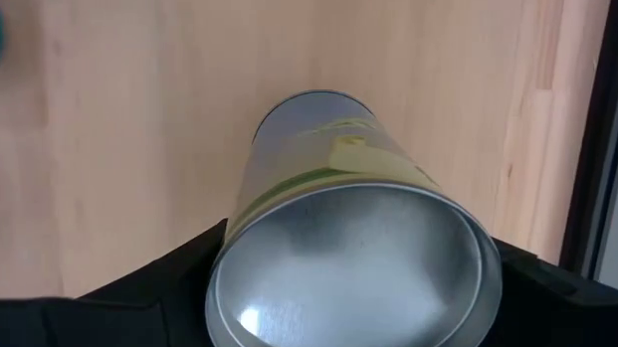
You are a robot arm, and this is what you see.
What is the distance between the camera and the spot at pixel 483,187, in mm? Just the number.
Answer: 253
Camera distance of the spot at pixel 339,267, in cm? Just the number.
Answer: 8.6
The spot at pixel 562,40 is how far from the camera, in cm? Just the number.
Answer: 24.5
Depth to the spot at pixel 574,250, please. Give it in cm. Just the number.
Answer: 27.5
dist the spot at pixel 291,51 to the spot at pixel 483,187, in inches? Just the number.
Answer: 7.1
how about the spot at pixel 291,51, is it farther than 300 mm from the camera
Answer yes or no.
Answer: No
